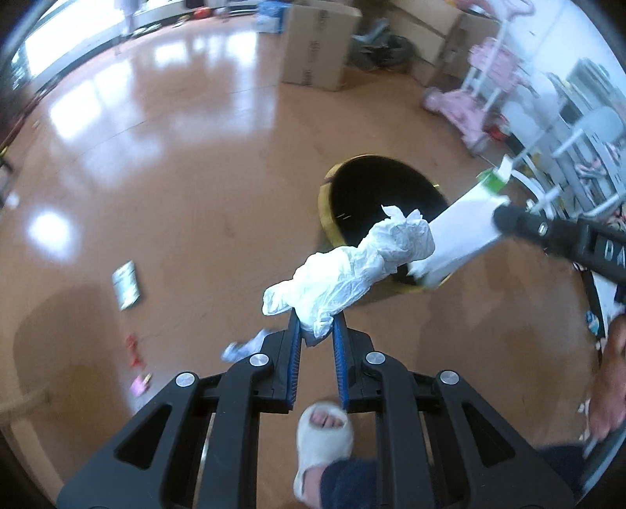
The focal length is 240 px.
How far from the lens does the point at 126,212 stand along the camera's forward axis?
0.50m

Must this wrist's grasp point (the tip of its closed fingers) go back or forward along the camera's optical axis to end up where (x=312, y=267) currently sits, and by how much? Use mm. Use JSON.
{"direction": "back", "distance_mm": 23}

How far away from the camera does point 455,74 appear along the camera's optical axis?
3.260 feet

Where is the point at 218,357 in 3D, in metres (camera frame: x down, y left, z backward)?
(0.210, 0.195, -0.429)

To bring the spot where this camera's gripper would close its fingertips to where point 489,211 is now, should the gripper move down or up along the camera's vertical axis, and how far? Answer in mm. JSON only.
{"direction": "up", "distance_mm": 62}

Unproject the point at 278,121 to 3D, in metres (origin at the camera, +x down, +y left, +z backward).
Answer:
(-0.453, 0.122, -0.728)

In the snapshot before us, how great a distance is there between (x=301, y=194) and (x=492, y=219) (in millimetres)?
536

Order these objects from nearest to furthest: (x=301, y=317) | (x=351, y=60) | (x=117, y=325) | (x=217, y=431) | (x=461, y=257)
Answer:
(x=217, y=431) < (x=301, y=317) < (x=461, y=257) < (x=117, y=325) < (x=351, y=60)

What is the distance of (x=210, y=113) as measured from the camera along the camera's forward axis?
698 millimetres

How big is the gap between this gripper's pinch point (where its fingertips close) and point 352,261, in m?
0.05

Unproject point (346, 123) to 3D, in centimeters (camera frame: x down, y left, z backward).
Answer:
(-47.7, -11.8, -78.7)

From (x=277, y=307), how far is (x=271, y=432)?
1.445 ft

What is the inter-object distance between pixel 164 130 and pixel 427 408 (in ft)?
3.07

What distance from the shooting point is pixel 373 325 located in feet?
1.69

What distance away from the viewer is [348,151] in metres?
0.72

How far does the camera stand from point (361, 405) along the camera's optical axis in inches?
2.43

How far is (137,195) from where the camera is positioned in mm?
527

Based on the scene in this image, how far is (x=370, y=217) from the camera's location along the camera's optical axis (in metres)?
0.52

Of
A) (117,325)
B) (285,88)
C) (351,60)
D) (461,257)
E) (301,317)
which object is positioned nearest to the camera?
(301,317)

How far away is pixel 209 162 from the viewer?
0.61 meters

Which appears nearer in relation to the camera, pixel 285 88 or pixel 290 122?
pixel 290 122

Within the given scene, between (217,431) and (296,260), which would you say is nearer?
(217,431)

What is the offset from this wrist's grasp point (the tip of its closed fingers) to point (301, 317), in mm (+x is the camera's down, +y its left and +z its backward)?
(-8, 5, 30)

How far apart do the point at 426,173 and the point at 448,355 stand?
0.61 m

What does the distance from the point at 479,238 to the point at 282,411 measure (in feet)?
0.50

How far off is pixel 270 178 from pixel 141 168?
0.42 m

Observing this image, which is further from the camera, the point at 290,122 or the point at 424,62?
the point at 424,62
